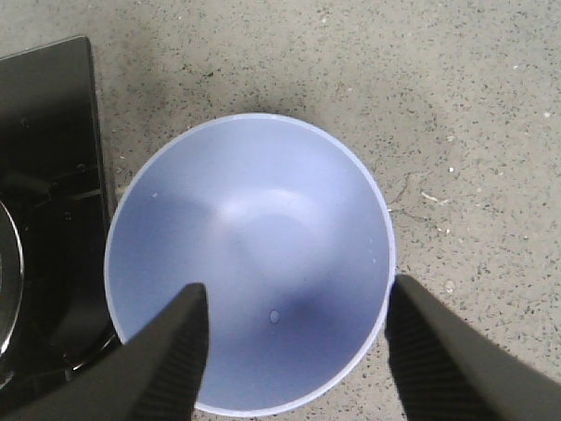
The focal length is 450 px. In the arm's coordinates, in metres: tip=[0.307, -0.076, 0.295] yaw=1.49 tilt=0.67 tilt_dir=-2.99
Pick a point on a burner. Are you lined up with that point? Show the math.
Burner: at (52, 184)
Going straight down, the gripper lands at: (348, 318)
Offset right in the picture ≈ -0.214 m
Offset up in the picture ≈ 0.101 m
Picture right, in the arm's axes = (cos(yaw), sin(yaw)) = (cos(1.49), sin(1.49)) = (0.081, 0.997)
Picture up, in the arm's axes = (-sin(yaw), cos(yaw)) = (-0.997, 0.081)
Move = offset right · picture right + offset up · picture up = -0.214 · (0.081, 0.997) + 0.101 · (-0.997, 0.081) = (-0.118, -0.205) m
Target = tip + move = (0.307, -0.076) + (-0.118, -0.205) = (0.189, -0.281) m
Distance to move = √((-0.118)² + (-0.205)²) = 0.237 m
Lined up (within 0.02 m)? 0.237 ≥ 0.02, so no
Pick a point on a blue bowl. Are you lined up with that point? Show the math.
Blue bowl: at (254, 207)
Going straight down, the gripper lands at: (348, 318)
Offset right in the picture ≈ -0.062 m
Offset up in the picture ≈ 0.073 m
Picture right, in the arm's axes = (cos(yaw), sin(yaw)) = (cos(1.49), sin(1.49)) = (0.081, 0.997)
Picture up, in the arm's axes = (-sin(yaw), cos(yaw)) = (-0.997, 0.081)
Move = offset right · picture right + offset up · picture up = -0.062 · (0.081, 0.997) + 0.073 · (-0.997, 0.081) = (-0.078, -0.056) m
Target = tip + move = (0.307, -0.076) + (-0.078, -0.056) = (0.229, -0.132) m
Distance to move = √((-0.078)² + (-0.056)²) = 0.096 m
Lined up (within 0.02 m)? 0.096 ≥ 0.02, so no
